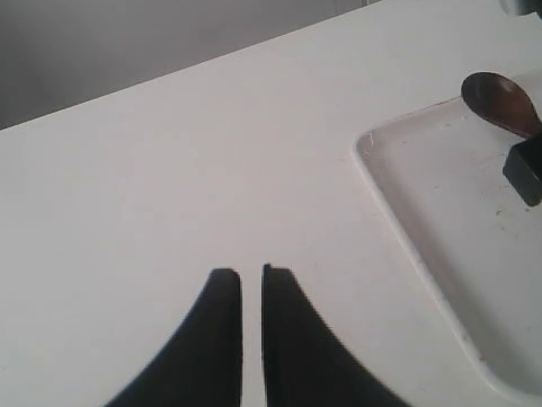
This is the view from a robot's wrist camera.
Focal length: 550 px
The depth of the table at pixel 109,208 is 50.5 centimetres.
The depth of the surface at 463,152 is 45.2 centimetres.
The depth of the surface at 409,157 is 46.2 centimetres.
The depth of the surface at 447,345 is 35.8 centimetres.
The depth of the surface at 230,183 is 48.9 centimetres.
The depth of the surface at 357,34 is 61.0 centimetres.
